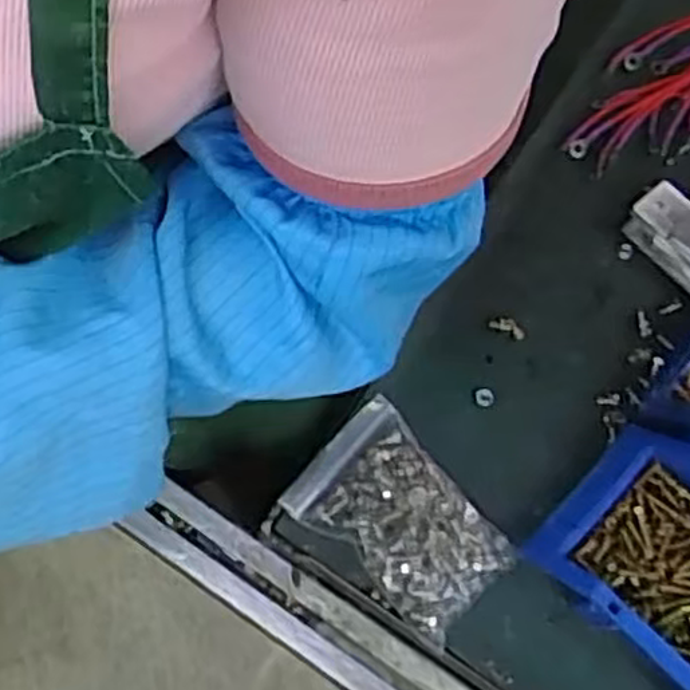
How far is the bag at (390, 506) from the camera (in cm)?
54.7
